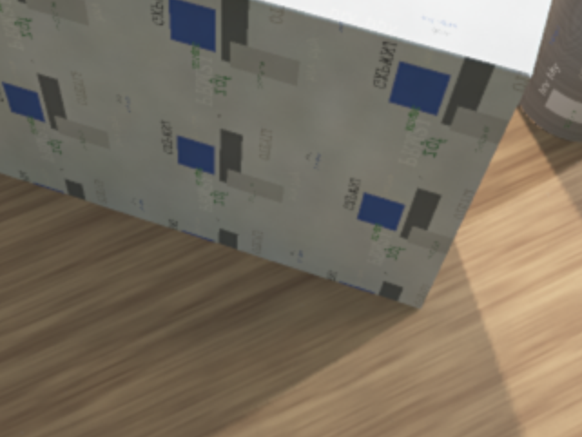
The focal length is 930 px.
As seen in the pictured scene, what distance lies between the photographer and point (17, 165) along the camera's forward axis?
1.630 ft

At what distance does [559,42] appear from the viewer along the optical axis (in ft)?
1.638

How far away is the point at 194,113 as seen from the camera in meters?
0.404

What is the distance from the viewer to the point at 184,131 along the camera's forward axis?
418 millimetres

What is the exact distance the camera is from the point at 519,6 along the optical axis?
34.0 cm

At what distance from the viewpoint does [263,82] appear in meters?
0.371

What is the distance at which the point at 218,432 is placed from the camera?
447 millimetres

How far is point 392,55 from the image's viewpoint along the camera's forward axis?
13.25 inches

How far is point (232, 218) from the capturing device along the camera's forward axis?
0.470 meters
